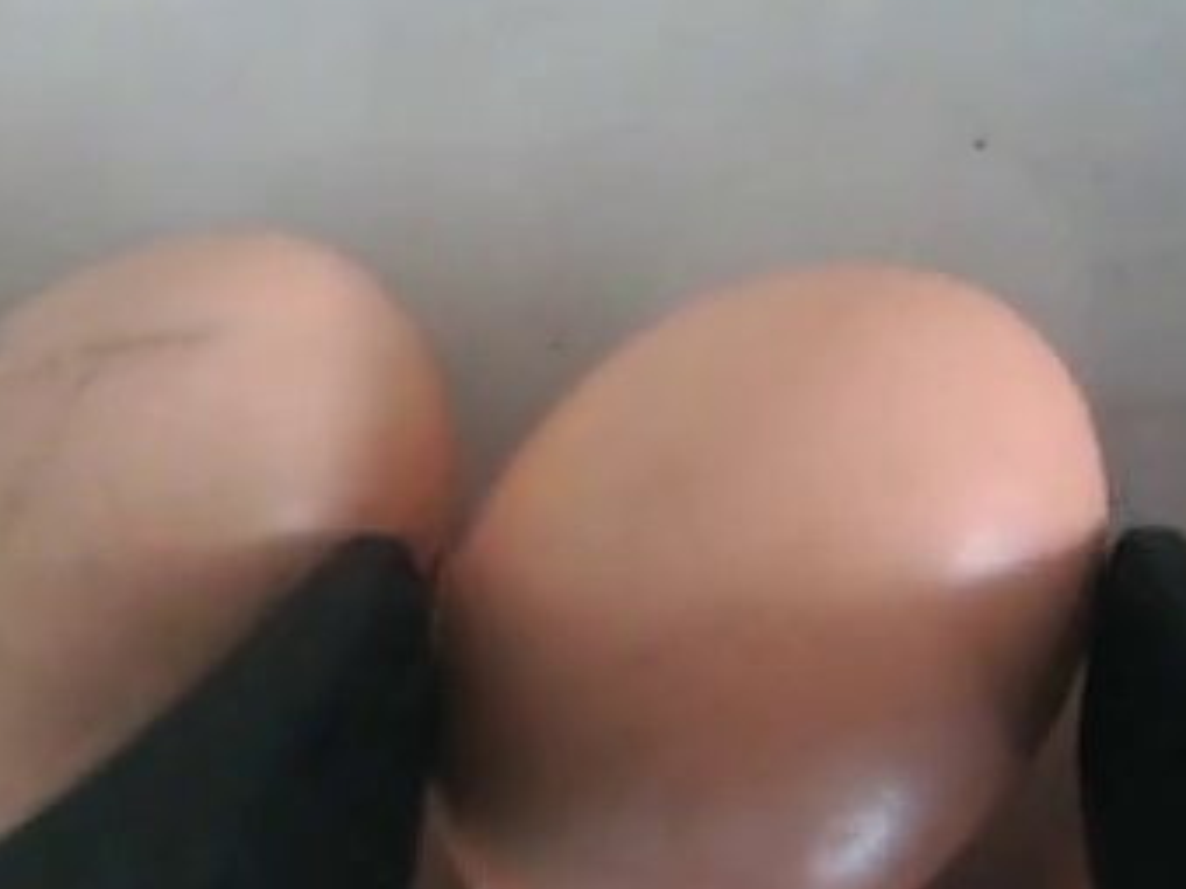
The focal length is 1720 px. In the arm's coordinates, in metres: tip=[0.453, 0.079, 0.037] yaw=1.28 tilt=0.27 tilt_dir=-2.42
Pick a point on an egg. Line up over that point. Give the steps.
Egg: pixel (774, 628)
Where the gripper would land: (756, 660)
Gap right in the picture ~ 0.003 m
Gap up in the picture ~ 0.009 m
Picture right, in the arm's axes = (cos(yaw), sin(yaw)) = (cos(1.28), sin(1.28)) = (0.287, 0.958)
Picture up, in the arm's axes = (-sin(yaw), cos(yaw)) = (-0.958, 0.287)
Move = gap right * picture right + gap up * picture up = 0.003 * (0.287, 0.958) + 0.009 * (-0.958, 0.287) = (-0.008, 0.005) m
Goal = tip + move = (0.453, 0.079) + (-0.008, 0.005) = (0.445, 0.084) m
Distance to move = sqrt((-0.008)**2 + 0.005**2) = 0.009 m
Lined up before the move (within 0.02 m)? 0.009 < 0.02, so yes
